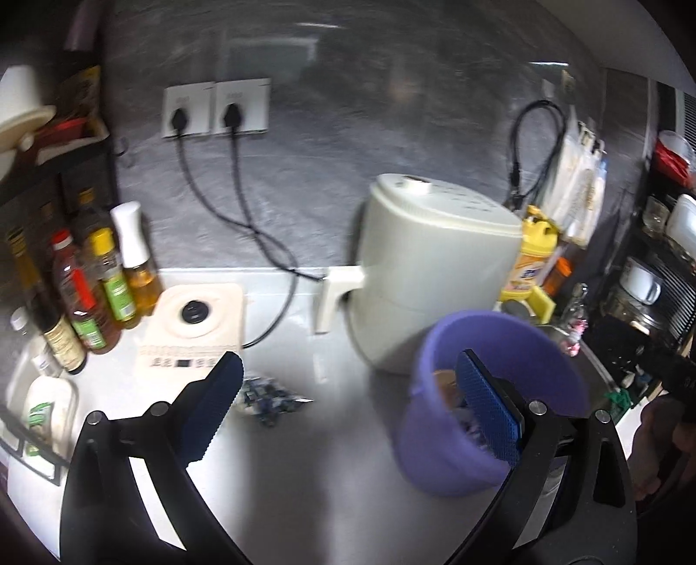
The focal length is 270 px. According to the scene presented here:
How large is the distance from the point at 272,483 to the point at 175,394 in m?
0.178

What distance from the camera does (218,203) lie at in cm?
40.2

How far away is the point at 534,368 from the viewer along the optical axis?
25.1 centimetres

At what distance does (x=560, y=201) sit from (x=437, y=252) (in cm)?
45.1

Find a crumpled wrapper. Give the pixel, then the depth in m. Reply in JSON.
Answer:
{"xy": [270, 398], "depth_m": 0.294}

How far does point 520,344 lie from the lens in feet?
0.871

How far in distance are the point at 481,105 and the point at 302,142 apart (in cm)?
34.1

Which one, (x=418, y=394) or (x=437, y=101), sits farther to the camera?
(x=437, y=101)

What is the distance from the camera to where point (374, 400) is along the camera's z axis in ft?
1.133

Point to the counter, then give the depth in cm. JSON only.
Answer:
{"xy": [313, 456], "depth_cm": 26.6}

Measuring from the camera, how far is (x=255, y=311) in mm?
460

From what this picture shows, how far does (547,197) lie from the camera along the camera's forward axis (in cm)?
46.0

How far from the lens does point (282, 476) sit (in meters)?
0.237

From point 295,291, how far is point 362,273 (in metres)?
0.190

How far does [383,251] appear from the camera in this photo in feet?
1.033

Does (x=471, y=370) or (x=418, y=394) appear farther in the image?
(x=418, y=394)

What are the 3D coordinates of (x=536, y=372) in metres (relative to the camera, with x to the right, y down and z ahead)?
(0.227, 0.112, 0.249)

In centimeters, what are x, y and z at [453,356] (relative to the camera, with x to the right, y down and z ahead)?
(12.2, 8.9, 28.2)

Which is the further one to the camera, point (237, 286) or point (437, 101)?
point (237, 286)
